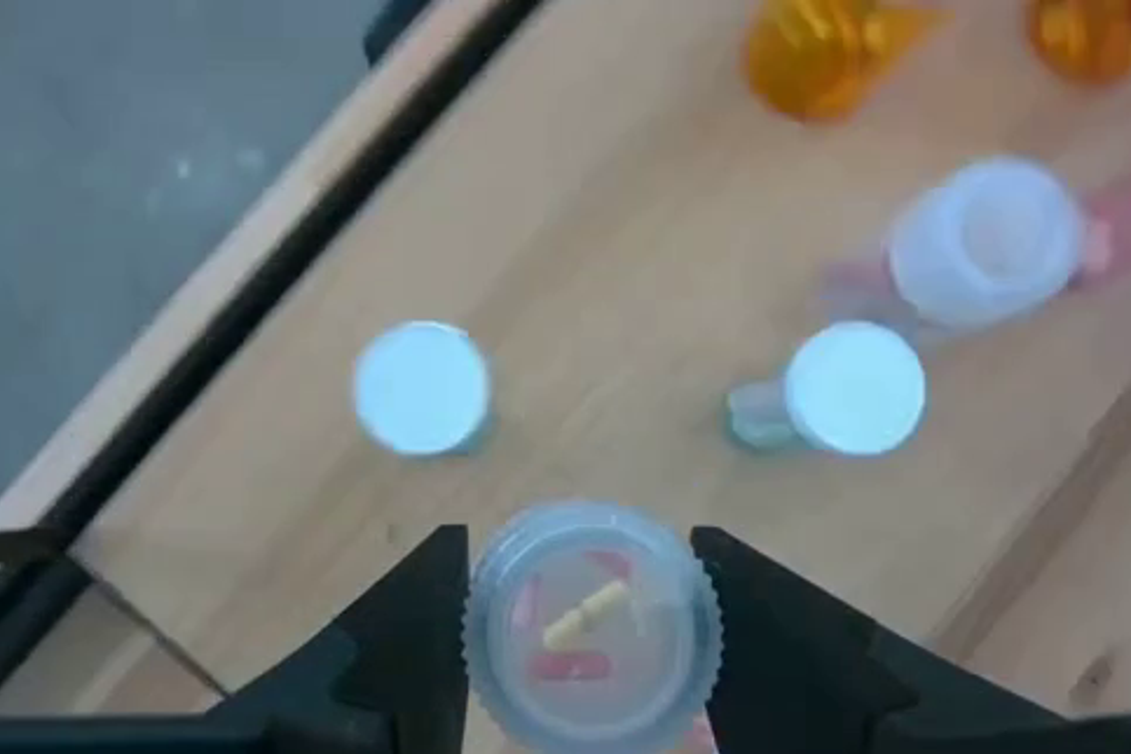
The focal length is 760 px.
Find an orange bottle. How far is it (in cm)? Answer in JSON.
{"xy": [1097, 36], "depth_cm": 20.4}
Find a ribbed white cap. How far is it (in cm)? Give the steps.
Position in the image: (986, 237)
Opposite edges: (944, 183), (1029, 307)
Span in pixels = √((1029 - 944)² + (307 - 183)²) = 150 px
True span ≈ 3.0 cm
Distance from the camera = focal length · true span / span in pixels = 760 · 3.0 / 150 = 15.2 cm
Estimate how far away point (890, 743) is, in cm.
5.6
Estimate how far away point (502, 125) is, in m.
0.21
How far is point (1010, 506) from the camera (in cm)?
20.9
